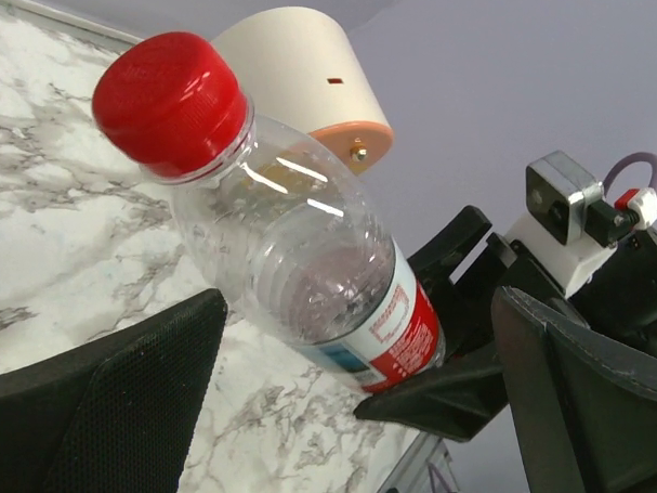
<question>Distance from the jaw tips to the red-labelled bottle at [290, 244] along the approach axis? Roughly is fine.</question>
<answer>20 mm</answer>
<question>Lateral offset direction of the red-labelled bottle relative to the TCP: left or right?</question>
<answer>left</answer>
